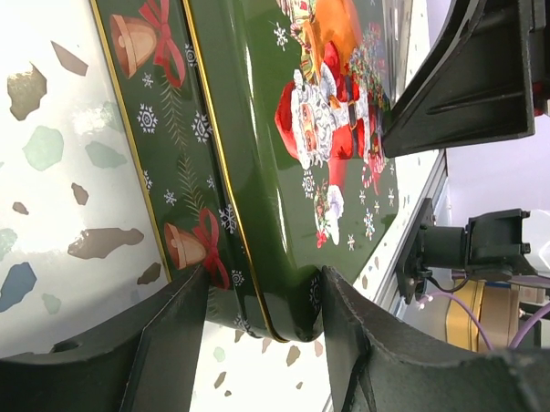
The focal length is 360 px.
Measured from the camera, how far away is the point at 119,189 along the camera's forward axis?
144 millimetres

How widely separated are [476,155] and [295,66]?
0.711 metres

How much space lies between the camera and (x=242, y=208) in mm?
125

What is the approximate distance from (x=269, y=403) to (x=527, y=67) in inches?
9.75

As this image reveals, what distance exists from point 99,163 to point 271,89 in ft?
0.234

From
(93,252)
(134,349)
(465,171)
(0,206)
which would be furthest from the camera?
(465,171)

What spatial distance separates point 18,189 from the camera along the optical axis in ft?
0.376

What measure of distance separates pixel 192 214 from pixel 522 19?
0.181 metres

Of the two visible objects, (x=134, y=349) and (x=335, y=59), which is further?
(x=335, y=59)

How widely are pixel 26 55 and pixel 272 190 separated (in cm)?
9.0

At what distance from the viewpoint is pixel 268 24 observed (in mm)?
121

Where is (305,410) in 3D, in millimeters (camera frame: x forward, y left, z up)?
(274, -24, -161)

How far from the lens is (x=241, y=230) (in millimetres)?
129

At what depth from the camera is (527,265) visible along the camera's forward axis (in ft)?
1.386

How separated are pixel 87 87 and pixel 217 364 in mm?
149

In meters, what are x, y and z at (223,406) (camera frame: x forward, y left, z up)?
(0.196, 0.029, -0.113)

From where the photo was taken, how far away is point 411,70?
0.527m

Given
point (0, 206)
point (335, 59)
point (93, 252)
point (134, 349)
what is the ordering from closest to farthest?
point (134, 349) < point (0, 206) < point (93, 252) < point (335, 59)

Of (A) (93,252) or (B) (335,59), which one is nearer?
(A) (93,252)

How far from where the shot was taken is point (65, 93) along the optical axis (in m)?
0.126

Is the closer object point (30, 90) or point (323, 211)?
point (30, 90)

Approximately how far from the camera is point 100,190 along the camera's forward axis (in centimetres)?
13.7

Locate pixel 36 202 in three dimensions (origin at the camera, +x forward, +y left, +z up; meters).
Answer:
(0.119, 0.080, 0.001)
